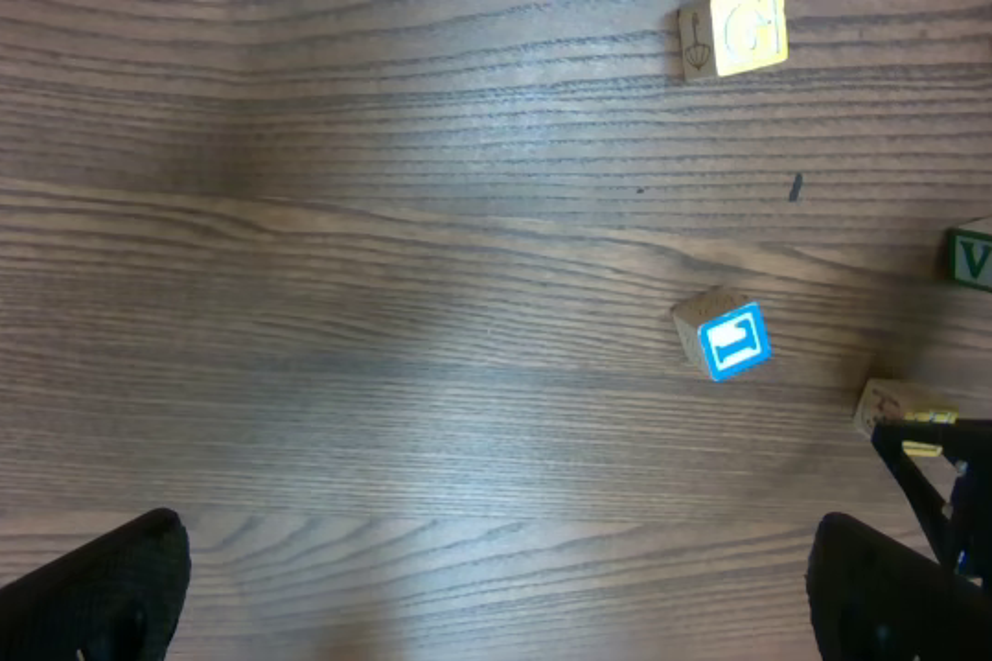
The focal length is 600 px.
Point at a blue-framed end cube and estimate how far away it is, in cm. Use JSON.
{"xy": [735, 339], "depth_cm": 27.6}
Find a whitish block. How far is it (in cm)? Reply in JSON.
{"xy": [731, 28], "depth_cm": 23.2}
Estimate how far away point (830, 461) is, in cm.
34.3
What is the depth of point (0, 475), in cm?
28.6
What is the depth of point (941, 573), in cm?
7.3
